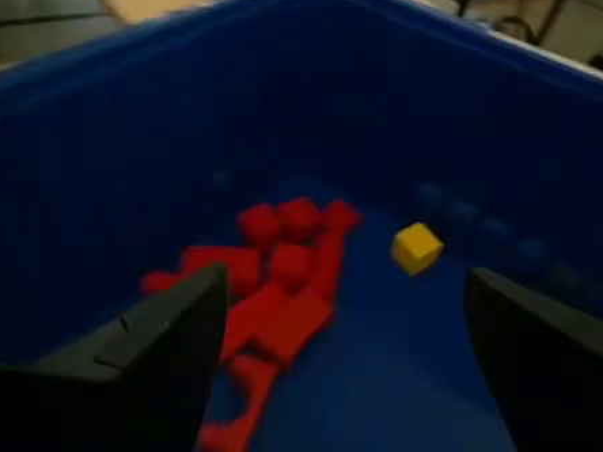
Prompt: If a sheet slid horizontally across the camera's lens and covered the red block at (256,220) before the small yellow block at (416,249), which side did it come in from, right or left?
(1) right (2) left
Response: (2)

Prompt: If the small yellow block at (416,249) were mistakenly moved to exactly where the red block at (256,220) is, would it shift to the right or left?
(1) right (2) left
Response: (2)

